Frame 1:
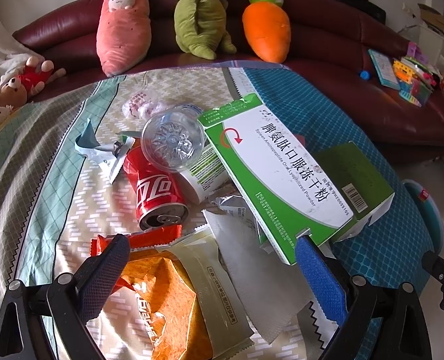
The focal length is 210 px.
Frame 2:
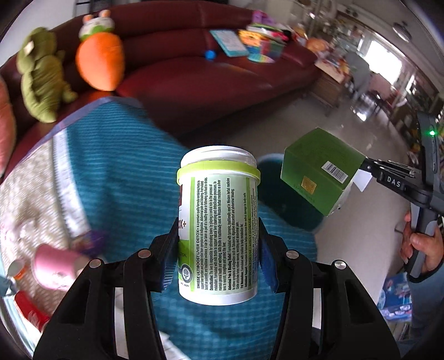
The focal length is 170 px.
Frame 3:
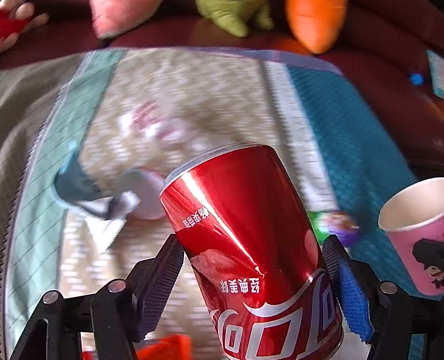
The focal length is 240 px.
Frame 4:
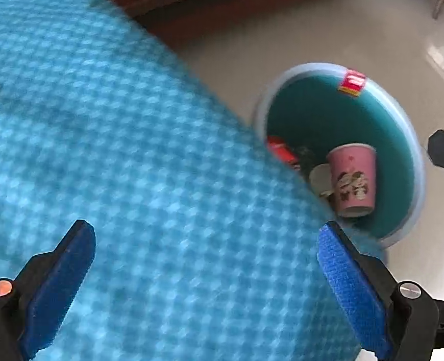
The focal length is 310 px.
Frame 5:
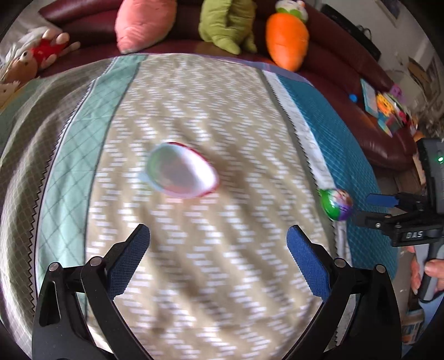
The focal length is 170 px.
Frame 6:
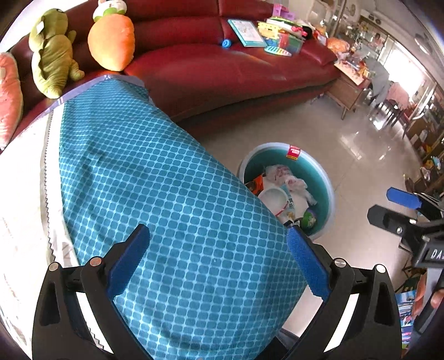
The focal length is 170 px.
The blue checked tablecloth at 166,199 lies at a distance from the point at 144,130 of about 5.4 in.
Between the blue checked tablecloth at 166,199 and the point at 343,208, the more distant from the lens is the point at 343,208.
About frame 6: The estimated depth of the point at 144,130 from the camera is 10.4 in.
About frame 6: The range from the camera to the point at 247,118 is 32.6 in.
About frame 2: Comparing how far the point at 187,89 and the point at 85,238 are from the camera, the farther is the point at 187,89.
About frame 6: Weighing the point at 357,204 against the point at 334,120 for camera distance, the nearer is the point at 357,204.
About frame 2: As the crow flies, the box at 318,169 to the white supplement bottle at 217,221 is 6.4 in.
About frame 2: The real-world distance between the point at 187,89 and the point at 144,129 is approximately 13.7 in.
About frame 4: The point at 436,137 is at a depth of 5.0 in.
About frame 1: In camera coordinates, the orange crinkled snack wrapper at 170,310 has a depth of 4.6 in.
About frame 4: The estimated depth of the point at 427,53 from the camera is 44.2 in.
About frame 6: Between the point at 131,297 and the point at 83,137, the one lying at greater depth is the point at 83,137.
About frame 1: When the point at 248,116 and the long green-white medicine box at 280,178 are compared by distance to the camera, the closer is the long green-white medicine box at 280,178.
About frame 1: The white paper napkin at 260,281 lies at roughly 7.2 in from the camera.
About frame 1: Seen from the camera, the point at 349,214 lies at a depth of 5.7 in.
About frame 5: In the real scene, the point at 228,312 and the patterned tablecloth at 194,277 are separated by 1.9 in, point to point.
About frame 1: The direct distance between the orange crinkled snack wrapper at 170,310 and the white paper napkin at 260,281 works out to 3.9 in.
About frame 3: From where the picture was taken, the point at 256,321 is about 3.0 in away.
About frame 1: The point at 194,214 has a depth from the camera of 9.1 in.
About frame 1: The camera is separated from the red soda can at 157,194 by 7.3 in.
